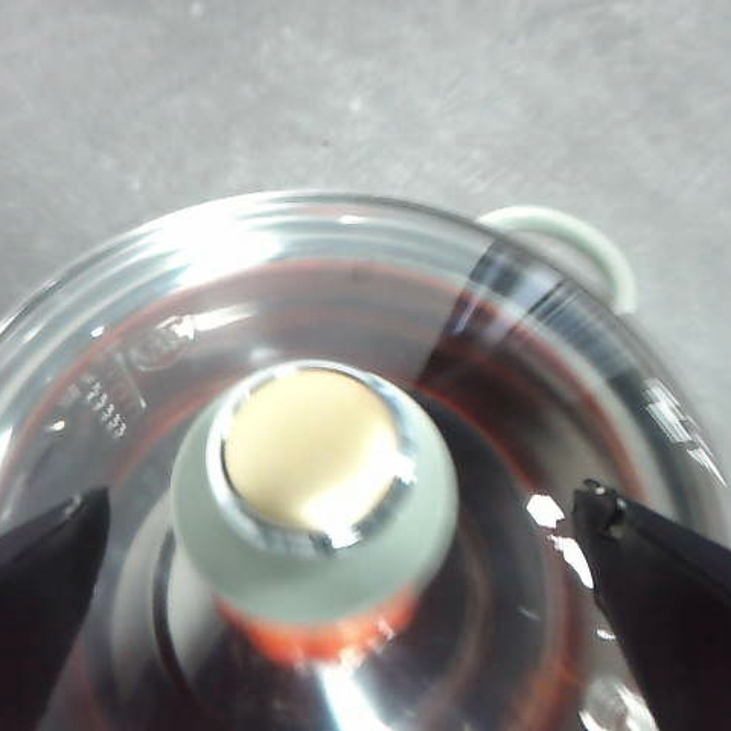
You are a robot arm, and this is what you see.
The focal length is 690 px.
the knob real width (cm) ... 4
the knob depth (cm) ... 15
